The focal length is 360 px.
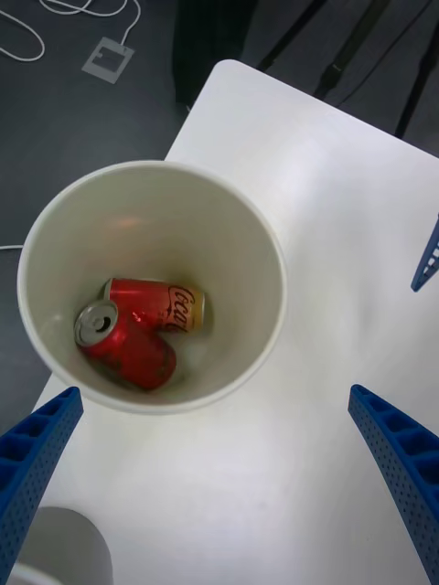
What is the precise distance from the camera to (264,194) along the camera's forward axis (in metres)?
0.62

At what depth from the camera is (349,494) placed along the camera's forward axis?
19.24 inches

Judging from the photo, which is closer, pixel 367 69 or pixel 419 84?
pixel 419 84

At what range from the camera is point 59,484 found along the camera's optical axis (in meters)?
0.42

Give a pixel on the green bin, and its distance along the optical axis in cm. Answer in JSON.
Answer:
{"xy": [264, 274], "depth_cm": 33.6}

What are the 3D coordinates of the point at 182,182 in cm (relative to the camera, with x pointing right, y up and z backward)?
(-3.3, 10.3, -33.0)

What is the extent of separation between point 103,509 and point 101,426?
0.09 metres

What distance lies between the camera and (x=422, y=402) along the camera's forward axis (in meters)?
0.56

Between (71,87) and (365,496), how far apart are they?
177.3 cm

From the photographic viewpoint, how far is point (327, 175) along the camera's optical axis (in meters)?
0.66

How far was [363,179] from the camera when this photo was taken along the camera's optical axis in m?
0.68

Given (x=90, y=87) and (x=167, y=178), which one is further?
(x=90, y=87)

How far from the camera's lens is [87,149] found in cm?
144.4

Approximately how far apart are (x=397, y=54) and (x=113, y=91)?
160.8 cm

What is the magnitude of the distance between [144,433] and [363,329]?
369 mm

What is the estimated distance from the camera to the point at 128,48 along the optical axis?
5.442 ft

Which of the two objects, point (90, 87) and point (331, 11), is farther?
point (331, 11)

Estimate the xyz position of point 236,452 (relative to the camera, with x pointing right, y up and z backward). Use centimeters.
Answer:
(2.4, -21.0, -47.5)
